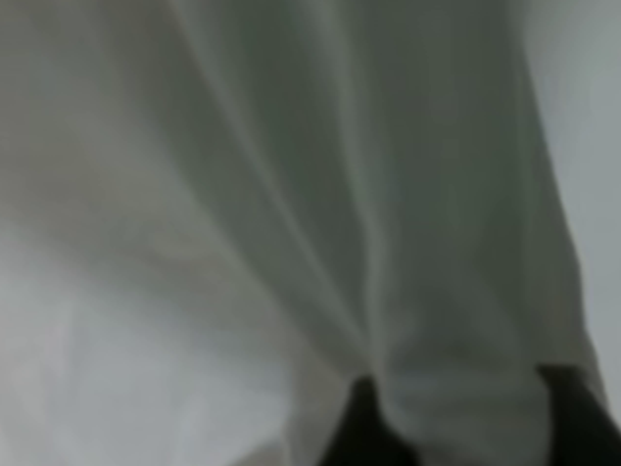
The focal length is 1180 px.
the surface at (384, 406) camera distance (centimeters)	11.1
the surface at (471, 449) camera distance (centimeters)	10.4
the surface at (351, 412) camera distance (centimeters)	11.4
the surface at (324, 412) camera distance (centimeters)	22.9
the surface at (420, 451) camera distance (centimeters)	10.4
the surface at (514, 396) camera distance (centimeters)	10.6
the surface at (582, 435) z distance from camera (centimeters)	10.5
